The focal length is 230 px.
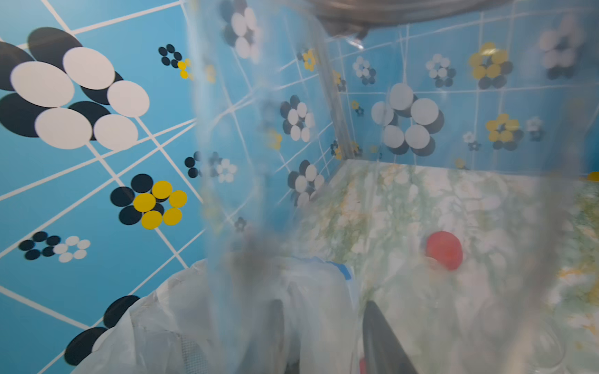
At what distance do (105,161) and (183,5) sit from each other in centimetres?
29.6

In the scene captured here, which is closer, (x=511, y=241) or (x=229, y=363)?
(x=229, y=363)

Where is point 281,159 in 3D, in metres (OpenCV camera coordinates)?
(-0.040, -0.063, 0.564)

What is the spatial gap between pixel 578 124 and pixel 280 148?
636mm

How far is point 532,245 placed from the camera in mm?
401

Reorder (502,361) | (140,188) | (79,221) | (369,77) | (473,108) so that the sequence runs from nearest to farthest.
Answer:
(502,361) → (79,221) → (140,188) → (473,108) → (369,77)

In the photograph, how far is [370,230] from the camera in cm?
58.4

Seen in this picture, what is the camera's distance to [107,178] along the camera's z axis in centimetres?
42.2

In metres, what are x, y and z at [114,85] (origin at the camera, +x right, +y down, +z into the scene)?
(-0.298, -0.155, 0.400)

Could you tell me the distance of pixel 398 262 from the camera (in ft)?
1.60

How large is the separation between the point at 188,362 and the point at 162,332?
0.06 meters

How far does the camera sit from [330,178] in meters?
0.75

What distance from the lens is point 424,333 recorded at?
38.0 centimetres

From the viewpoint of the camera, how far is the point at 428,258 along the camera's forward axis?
1.535 ft

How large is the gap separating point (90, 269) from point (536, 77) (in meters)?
0.92

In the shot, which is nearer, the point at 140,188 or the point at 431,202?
the point at 140,188

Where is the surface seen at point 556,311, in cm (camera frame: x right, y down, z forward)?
(39.0, 17.8, 32.2)

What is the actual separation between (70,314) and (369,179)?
71.1 centimetres

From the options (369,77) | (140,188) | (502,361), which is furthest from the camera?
(369,77)

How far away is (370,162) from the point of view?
76.3 cm

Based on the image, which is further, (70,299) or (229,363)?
(70,299)

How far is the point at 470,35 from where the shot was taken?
18.44 inches

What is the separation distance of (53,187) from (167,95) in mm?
215
